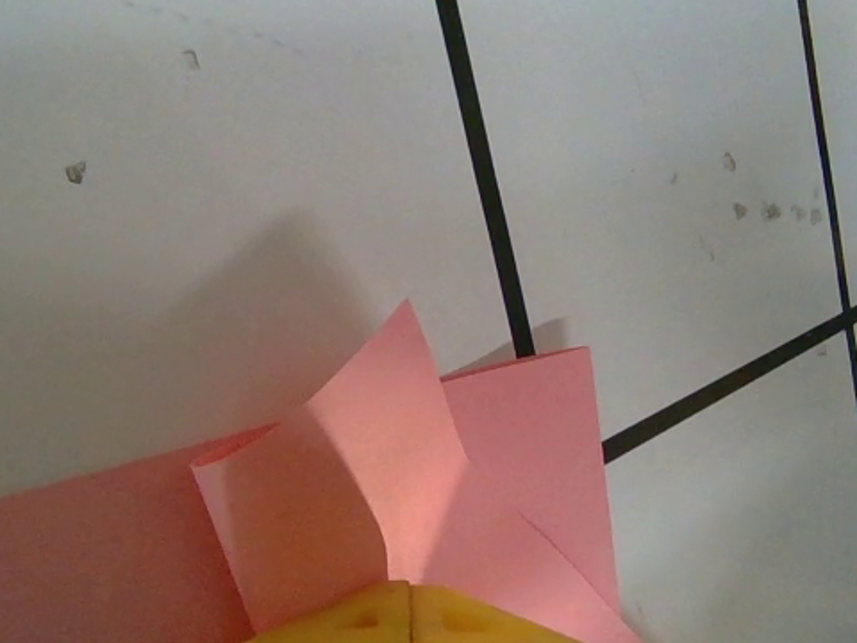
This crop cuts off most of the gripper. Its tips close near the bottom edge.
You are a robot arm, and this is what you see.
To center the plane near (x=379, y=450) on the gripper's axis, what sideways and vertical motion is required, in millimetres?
3 millimetres to the left and 22 millimetres up
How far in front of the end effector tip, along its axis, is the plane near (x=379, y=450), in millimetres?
7 millimetres
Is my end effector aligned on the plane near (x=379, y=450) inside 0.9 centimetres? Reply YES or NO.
NO
